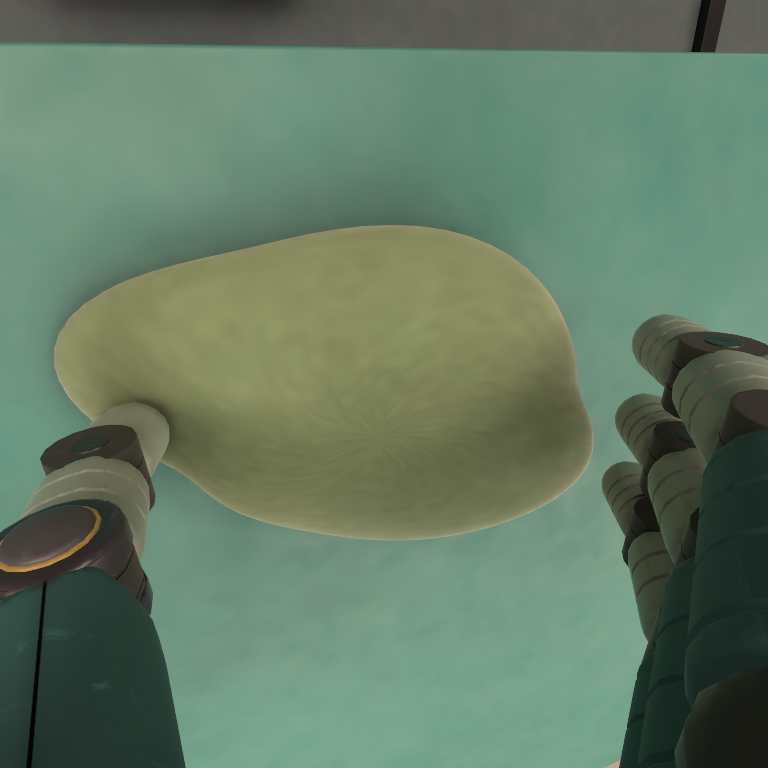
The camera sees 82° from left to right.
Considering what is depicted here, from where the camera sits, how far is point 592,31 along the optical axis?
3.478 feet

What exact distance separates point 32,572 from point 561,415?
0.718 ft

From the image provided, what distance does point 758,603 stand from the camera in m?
0.06

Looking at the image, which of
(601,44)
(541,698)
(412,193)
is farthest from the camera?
(601,44)

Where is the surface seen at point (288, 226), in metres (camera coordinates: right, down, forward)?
(-0.047, -0.077, 0.214)

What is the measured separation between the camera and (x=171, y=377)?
19.9 centimetres

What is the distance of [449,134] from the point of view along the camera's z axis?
219 millimetres

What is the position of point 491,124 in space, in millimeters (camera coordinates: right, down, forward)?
(55, -133, 223)

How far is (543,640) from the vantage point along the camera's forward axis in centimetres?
43.3

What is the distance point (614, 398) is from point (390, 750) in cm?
40.1

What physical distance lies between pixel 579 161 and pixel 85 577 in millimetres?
286

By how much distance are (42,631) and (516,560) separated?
349 millimetres

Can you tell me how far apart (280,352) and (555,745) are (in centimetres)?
62.6

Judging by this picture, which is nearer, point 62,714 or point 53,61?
point 62,714

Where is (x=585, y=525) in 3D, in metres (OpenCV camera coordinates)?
(0.175, 0.123, 0.380)

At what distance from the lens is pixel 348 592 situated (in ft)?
1.07

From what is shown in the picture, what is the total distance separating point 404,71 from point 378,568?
1.010ft

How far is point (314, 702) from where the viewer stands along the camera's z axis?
1.198 feet

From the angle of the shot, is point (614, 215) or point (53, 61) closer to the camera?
point (53, 61)

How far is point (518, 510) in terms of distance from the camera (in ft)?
0.83

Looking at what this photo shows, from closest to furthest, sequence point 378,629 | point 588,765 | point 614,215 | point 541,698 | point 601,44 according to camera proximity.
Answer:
point 614,215 < point 378,629 < point 541,698 < point 588,765 < point 601,44

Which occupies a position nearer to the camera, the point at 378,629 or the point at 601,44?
the point at 378,629

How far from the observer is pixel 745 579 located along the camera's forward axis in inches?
2.48
